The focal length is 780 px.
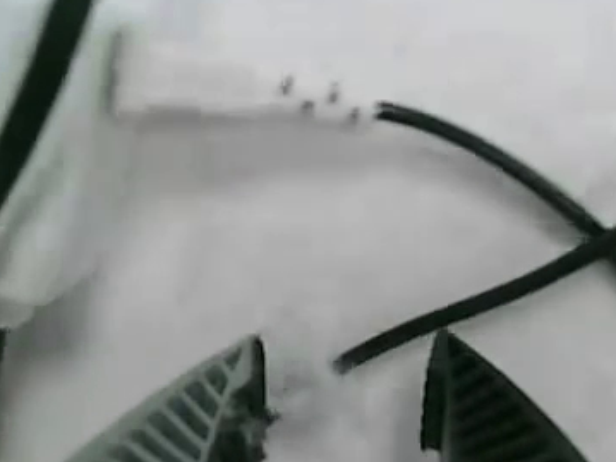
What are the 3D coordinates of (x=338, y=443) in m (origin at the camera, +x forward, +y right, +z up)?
(0.143, 0.006, -0.039)

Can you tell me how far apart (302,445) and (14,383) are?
5.6 centimetres

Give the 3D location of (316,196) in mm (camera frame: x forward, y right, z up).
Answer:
(142, 2, 6)

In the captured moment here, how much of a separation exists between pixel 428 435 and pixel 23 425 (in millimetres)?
78

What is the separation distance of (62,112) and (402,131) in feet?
0.196

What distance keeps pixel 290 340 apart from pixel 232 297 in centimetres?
1.3

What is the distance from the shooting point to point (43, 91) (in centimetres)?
10.3

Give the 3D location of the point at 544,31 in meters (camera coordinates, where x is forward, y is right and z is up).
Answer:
(0.140, 0.042, 0.036)

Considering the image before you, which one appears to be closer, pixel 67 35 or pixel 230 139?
pixel 67 35

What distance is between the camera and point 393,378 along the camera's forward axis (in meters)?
0.143

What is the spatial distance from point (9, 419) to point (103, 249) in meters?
0.038

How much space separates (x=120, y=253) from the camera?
14.5 centimetres

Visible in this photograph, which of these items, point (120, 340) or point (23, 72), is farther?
point (120, 340)

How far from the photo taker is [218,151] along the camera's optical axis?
5.61 inches

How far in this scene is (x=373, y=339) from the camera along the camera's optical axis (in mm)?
142

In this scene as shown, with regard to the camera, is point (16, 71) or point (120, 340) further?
point (120, 340)

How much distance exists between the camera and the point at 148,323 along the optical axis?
0.477ft

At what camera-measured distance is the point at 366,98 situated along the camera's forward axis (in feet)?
0.426

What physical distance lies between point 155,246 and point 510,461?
0.074 metres

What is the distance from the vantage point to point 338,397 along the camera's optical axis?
143mm

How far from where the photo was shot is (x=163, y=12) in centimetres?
14.3
